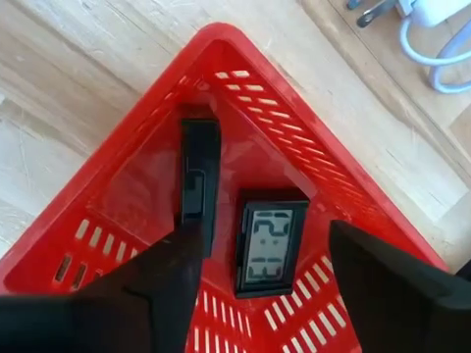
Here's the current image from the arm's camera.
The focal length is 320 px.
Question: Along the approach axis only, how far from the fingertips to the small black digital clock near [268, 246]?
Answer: 52 millimetres

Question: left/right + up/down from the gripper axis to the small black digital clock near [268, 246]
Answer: 6 millimetres to the right / 38 millimetres down

